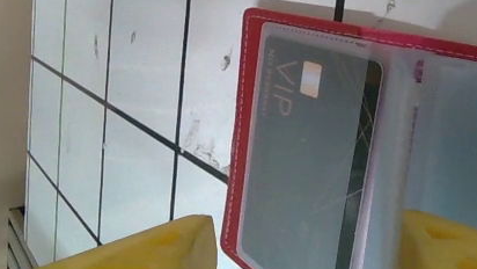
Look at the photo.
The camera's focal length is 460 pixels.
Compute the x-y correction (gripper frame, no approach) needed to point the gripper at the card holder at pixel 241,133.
22 millimeters to the left / 34 millimeters down
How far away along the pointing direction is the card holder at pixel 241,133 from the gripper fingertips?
85 millimeters
